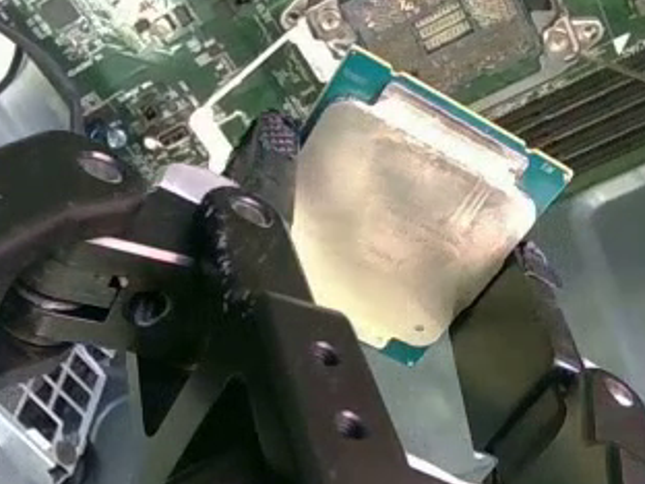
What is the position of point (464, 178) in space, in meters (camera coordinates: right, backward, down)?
(0.024, -0.138, -0.011)

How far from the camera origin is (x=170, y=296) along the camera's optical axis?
0.354 ft

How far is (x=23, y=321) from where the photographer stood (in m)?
0.100

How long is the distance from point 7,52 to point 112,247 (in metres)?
0.258

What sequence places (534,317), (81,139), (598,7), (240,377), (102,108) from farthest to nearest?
(102,108) → (598,7) → (534,317) → (81,139) → (240,377)

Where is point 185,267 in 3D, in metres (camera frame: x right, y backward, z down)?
(-0.018, -0.107, 0.003)

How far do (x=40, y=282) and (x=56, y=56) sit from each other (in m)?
0.238

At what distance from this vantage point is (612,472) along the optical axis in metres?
0.094

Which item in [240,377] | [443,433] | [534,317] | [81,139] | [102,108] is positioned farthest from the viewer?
[102,108]

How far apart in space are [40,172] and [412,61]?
0.228 meters

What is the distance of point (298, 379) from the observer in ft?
0.261

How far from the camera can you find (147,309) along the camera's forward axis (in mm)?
109

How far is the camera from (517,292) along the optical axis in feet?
0.462

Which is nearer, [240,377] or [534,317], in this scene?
[240,377]

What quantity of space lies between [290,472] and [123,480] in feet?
1.003

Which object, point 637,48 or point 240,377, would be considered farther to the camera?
point 637,48

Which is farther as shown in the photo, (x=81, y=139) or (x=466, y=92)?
(x=466, y=92)

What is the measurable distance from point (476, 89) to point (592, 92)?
0.145ft

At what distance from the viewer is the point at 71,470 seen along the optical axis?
335mm

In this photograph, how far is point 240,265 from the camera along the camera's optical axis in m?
0.099

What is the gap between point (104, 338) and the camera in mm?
105

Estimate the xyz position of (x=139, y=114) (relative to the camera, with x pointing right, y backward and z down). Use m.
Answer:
(-0.072, -0.328, -0.050)
